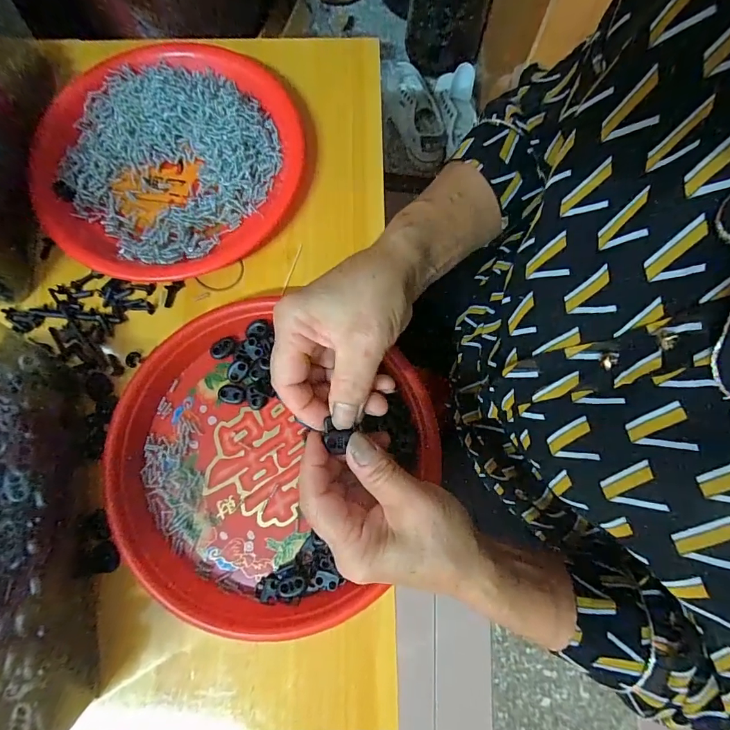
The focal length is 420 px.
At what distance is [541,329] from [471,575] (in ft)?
0.452

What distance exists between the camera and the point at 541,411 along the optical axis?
23.2 centimetres

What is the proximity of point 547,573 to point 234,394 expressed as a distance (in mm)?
250

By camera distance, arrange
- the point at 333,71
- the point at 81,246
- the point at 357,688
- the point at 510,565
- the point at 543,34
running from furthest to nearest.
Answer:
the point at 543,34 → the point at 333,71 → the point at 81,246 → the point at 357,688 → the point at 510,565

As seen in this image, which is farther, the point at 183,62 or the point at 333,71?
the point at 333,71

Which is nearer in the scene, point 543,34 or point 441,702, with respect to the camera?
point 543,34

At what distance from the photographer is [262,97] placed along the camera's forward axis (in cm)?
38.3

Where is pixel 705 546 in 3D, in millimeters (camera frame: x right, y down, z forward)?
(141, 75, 175)

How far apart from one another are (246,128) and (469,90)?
70.1 centimetres

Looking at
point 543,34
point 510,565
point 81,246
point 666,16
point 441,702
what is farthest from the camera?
point 441,702

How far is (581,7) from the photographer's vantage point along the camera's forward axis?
55.2 centimetres

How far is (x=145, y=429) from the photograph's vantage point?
1.090ft

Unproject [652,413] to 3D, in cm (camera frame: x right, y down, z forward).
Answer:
(13.0, 2.2, 19.2)

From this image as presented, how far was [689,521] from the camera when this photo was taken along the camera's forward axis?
179 mm

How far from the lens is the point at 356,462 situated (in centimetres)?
24.0

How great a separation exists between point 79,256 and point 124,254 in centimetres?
3.2

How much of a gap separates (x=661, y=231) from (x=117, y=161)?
41.7 cm

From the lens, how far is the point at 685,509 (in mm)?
179

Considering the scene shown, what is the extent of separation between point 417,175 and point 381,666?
0.889 m

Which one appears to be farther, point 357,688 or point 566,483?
point 357,688

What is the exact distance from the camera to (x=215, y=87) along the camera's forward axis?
0.380 metres

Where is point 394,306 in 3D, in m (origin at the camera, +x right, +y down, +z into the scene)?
(0.016, -0.031, 0.228)

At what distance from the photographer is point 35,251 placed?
1.198 ft
